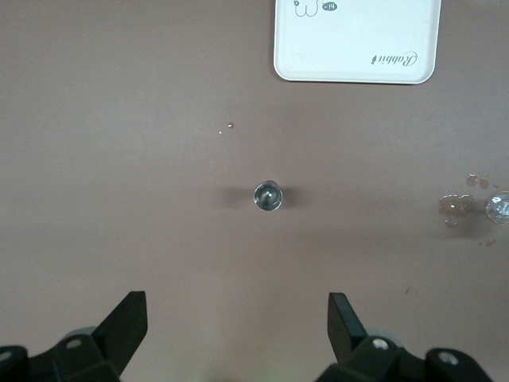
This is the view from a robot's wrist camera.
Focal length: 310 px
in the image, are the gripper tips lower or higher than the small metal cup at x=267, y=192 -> lower
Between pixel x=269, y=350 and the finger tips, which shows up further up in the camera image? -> the finger tips
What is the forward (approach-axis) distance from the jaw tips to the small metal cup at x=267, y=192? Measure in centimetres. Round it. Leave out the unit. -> 36
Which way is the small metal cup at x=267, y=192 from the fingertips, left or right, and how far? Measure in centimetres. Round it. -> right by 3
